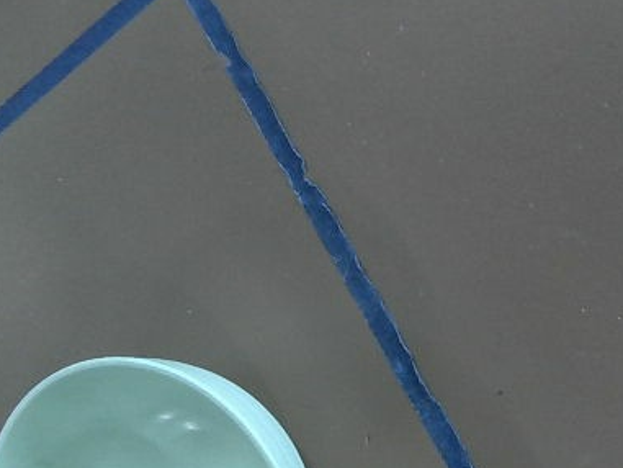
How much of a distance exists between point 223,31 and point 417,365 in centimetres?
15.4

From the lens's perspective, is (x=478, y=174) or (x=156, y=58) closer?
(x=478, y=174)

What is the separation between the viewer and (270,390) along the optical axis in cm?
30.9

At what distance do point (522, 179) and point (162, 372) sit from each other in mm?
144

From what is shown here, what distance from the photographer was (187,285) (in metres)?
0.323

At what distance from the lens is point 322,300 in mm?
299

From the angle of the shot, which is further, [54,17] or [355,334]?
[54,17]

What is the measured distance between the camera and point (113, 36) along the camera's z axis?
334 mm

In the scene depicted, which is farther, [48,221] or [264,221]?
[48,221]

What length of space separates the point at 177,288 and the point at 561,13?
0.185 metres

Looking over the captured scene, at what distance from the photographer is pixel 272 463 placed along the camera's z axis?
0.249m

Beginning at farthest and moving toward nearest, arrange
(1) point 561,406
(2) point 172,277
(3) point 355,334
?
(2) point 172,277
(3) point 355,334
(1) point 561,406

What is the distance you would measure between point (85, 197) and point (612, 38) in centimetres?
22.4

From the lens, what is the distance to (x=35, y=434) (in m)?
0.298

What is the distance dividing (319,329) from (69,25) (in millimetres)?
172

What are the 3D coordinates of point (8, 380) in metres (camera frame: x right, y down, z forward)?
(-0.142, 0.069, 0.362)

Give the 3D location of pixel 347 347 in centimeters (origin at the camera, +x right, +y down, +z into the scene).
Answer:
(1.4, 4.5, 29.6)

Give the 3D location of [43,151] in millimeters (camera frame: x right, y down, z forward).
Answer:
(-119, -36, 350)

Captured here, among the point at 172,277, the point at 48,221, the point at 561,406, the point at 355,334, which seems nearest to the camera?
the point at 561,406

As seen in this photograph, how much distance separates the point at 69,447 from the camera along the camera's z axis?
0.312 metres

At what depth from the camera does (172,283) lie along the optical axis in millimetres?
326

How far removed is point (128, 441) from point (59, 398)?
42 mm

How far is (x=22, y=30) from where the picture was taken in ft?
1.156
